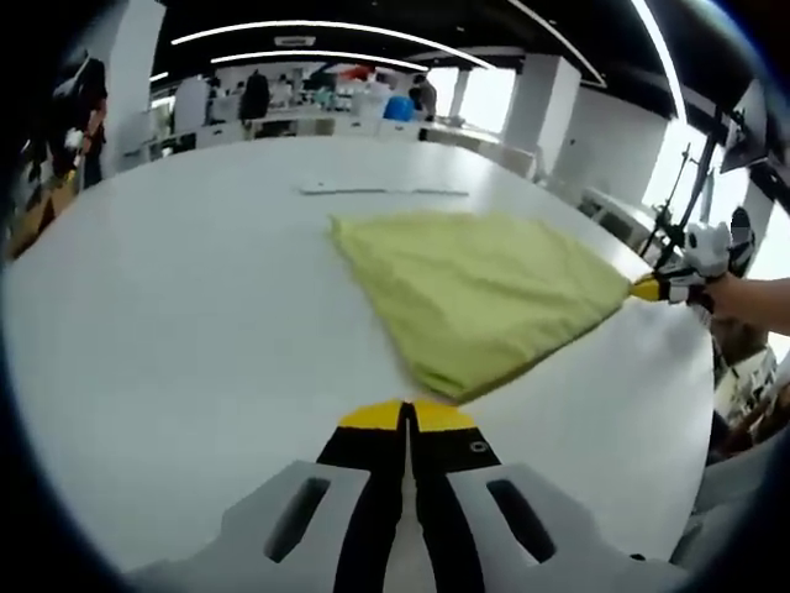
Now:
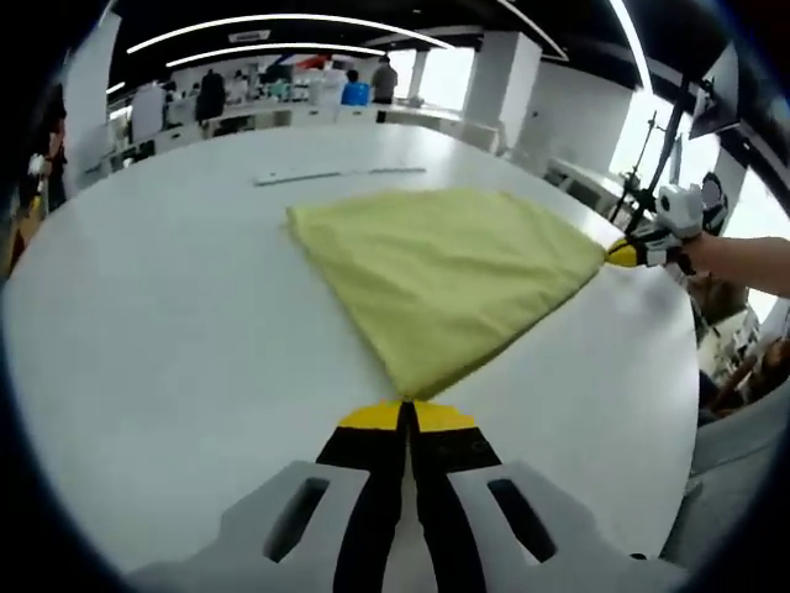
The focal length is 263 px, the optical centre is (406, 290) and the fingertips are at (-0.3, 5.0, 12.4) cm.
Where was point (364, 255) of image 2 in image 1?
[403, 270]
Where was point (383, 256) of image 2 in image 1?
[420, 273]
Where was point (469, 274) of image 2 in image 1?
[498, 297]
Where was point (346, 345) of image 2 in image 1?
[380, 354]
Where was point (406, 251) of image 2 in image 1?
[441, 270]
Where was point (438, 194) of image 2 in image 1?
[475, 218]
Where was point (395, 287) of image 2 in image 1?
[429, 303]
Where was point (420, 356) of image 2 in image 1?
[448, 370]
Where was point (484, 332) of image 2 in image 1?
[511, 354]
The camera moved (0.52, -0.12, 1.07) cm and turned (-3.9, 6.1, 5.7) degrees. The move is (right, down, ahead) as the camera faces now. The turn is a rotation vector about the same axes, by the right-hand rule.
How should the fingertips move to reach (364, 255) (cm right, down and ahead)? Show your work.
In image 1: (403, 270)
Lens distortion: small
With the camera's turn undone = (403, 270) rotated by (3.9, -6.1, -5.7) degrees = (372, 253)
Disparity in x = 372 - 364 = 8 px, too small to triangulate
Depth by eye ≈ 19.5 cm
Right of the camera = (x - centre x) * depth / focal length = (364 - 406) * 19.5 / 263 = -3.1 cm
Down from the camera = (y - centre y) * depth / focal length = (255 - 290) * 19.5 / 263 = -2.6 cm
Offset = (right, down, depth) - fingertips = (-3.1, -2.6, 19.5) - (-0.3, 5.0, 12.4) = (-2.8, -7.6, 7.1) cm
Between the fingers? no
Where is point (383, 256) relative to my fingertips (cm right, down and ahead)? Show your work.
In image 1: (420, 273)
Lens distortion: small
With the camera's turn undone = (420, 273) rotated by (3.9, -6.1, -5.7) degrees = (389, 255)
Disparity in x = 389 - 383 = 6 px, too small to triangulate
Depth by eye ≈ 19.9 cm
Right of the camera = (x - centre x) * depth / focal length = (383 - 406) * 19.9 / 263 = -1.7 cm
Down from the camera = (y - centre y) * depth / focal length = (256 - 290) * 19.9 / 263 = -2.6 cm
Offset = (right, down, depth) - fingertips = (-1.7, -2.6, 19.9) - (-0.3, 5.0, 12.4) = (-1.4, -7.6, 7.5) cm
Between the fingers? no
